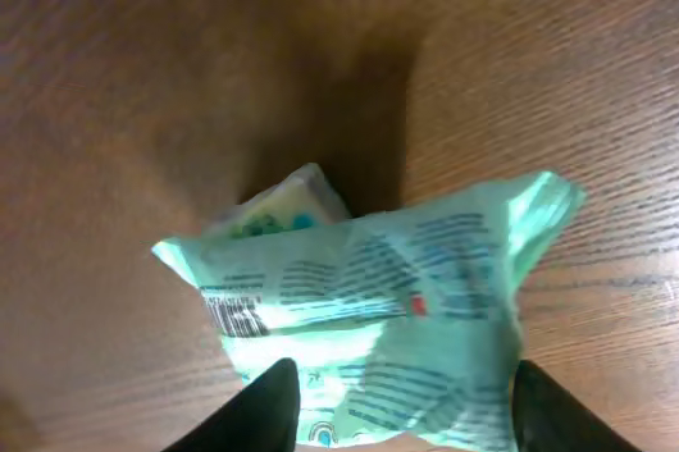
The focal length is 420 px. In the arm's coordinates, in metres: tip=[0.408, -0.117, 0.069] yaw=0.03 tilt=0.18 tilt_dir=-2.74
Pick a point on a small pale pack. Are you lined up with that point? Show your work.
Small pale pack: pixel (285, 205)
Spot straight below the gripper: (402, 375)
Error right in the image ≈ -0.046 m
Error up in the image ≈ 0.019 m
Image right, in the arm's axes = (cos(yaw), sin(yaw)) = (cos(0.03), sin(0.03)) = (1.000, 0.030)
Image up, in the arm's axes = (-sin(yaw), cos(yaw)) = (-0.030, 1.000)
Move = error right · image right + error up · image up = -0.046 · (1.000, 0.030) + 0.019 · (-0.030, 1.000) = (-0.047, 0.018) m
Goal = tip + move = (0.408, -0.117) + (-0.047, 0.018) = (0.361, -0.099) m
Distance to move = √((-0.047)² + 0.018²) = 0.050 m
Lined up (within 0.02 m)? 0.050 ≥ 0.02, so no
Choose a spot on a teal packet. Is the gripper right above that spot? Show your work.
Teal packet: pixel (382, 307)
Spot straight below the gripper: (402, 375)
Error right in the image ≈ -0.007 m
Error up in the image ≈ 0.011 m
Image right, in the arm's axes = (cos(yaw), sin(yaw)) = (cos(0.03), sin(0.03)) = (1.000, 0.030)
Image up, in the arm's axes = (-sin(yaw), cos(yaw)) = (-0.030, 1.000)
Move = error right · image right + error up · image up = -0.007 · (1.000, 0.030) + 0.011 · (-0.030, 1.000) = (-0.007, 0.011) m
Goal = tip + move = (0.408, -0.117) + (-0.007, 0.011) = (0.401, -0.106) m
Distance to move = √((-0.007)² + 0.011²) = 0.013 m
Lined up (within 0.02 m)? 0.013 < 0.02, so yes
